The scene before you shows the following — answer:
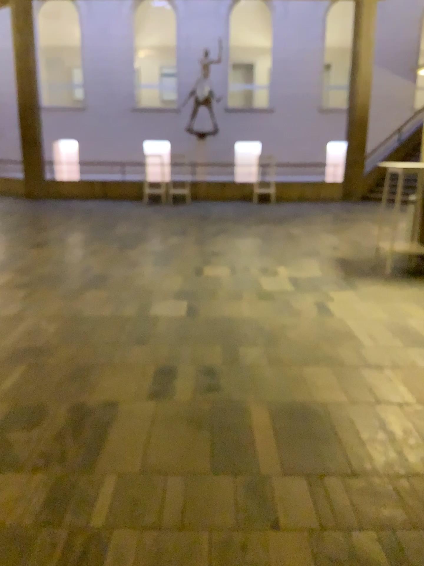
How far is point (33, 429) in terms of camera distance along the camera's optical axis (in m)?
2.38

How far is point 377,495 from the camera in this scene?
76.3 inches

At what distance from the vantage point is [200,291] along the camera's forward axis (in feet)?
15.1

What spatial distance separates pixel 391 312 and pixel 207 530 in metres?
2.89

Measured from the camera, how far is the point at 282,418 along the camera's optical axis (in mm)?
2492

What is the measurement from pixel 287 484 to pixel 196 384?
955 millimetres

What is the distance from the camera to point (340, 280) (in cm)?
499

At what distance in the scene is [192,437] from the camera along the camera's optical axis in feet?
7.59

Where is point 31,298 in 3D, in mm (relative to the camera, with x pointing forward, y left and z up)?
(4359, 1635, -197)

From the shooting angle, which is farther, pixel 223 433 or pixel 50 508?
pixel 223 433

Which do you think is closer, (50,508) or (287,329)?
(50,508)

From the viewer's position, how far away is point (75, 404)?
2602 mm

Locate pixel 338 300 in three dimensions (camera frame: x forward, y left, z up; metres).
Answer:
(4.38, -1.16, -0.22)

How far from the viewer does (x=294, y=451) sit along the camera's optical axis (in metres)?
2.22

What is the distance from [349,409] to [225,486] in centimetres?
92

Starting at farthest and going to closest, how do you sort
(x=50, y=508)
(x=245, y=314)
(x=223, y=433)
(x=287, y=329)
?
(x=245, y=314), (x=287, y=329), (x=223, y=433), (x=50, y=508)

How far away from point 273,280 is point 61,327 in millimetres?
2219

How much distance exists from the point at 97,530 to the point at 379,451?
1.29 m

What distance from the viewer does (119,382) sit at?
2852mm

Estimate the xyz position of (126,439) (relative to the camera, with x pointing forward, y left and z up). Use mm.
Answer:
(2291, 407, -778)

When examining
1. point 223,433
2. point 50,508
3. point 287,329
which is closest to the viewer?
point 50,508

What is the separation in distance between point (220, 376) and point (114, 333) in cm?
102

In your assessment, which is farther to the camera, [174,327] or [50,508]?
[174,327]
